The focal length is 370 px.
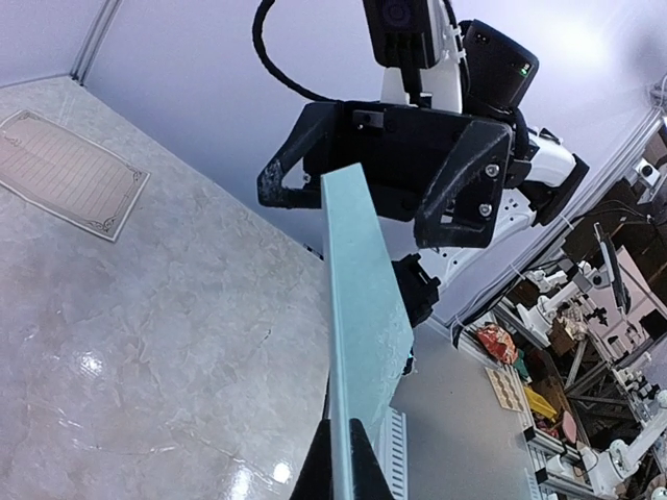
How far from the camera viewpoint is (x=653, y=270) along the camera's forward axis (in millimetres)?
3469

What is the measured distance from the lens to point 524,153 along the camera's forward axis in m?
0.278

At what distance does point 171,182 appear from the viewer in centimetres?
54.8

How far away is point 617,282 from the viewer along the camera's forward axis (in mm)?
550

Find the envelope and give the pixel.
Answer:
(360, 302)

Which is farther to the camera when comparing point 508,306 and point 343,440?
point 508,306

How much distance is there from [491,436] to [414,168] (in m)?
0.611

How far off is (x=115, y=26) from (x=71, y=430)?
0.752m

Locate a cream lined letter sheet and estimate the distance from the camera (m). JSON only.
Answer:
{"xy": [63, 172], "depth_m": 0.397}

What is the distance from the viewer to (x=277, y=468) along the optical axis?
1.046 ft

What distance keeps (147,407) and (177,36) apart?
0.645 meters

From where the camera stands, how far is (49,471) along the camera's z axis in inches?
7.08

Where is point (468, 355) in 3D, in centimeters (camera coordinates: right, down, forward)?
(30.2, 23.7, 77.3)

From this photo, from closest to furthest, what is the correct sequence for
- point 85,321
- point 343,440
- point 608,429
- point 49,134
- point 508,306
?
point 343,440 < point 85,321 < point 49,134 < point 508,306 < point 608,429

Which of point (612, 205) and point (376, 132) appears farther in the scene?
point (612, 205)

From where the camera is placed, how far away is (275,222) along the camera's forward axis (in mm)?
718

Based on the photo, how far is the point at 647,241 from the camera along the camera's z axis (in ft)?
11.509

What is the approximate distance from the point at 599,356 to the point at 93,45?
4257 mm

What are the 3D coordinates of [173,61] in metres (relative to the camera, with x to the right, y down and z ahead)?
(-0.315, -0.368, 0.608)
